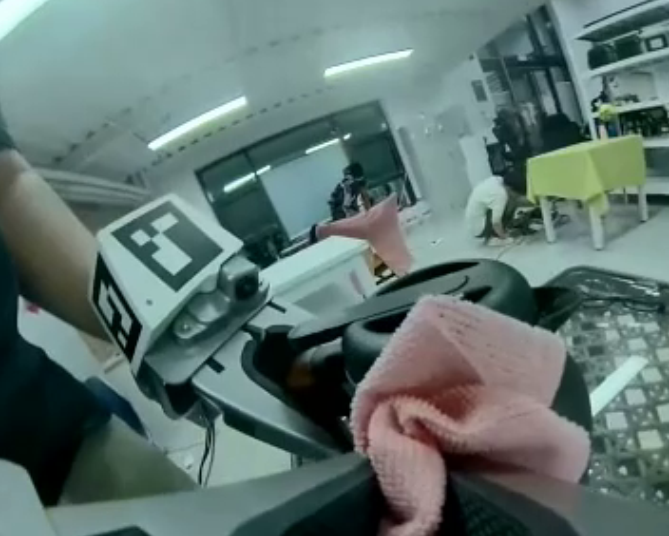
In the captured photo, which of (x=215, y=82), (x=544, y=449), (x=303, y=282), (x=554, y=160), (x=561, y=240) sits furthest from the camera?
(x=215, y=82)

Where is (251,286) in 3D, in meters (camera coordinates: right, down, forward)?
(-0.058, 0.012, 0.206)

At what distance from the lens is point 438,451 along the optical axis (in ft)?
0.245

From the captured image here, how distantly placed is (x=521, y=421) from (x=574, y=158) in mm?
2208

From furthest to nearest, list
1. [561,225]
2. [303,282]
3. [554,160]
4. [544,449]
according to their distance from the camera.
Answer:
[561,225] > [554,160] > [303,282] > [544,449]

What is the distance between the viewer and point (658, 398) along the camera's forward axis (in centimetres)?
15.5

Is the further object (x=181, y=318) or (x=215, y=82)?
(x=215, y=82)

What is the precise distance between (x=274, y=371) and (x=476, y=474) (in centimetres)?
14.1

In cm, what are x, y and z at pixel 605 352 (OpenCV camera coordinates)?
(34.0, 10.1, 25.0)

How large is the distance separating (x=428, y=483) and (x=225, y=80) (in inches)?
153.46

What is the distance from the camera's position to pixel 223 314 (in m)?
0.191

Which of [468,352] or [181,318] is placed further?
[181,318]

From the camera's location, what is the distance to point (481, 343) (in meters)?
0.083

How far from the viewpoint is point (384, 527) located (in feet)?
0.235

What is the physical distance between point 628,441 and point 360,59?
4.105m

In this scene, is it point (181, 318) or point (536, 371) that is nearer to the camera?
point (536, 371)

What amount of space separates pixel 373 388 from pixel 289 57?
12.749ft

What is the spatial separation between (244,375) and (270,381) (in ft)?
0.052

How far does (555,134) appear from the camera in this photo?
2.667 m

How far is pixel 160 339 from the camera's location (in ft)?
0.583

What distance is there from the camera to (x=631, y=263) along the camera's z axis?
1.204 m

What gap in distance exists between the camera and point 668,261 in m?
1.013

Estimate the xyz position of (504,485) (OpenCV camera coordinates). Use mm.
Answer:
(43, 59, 55)
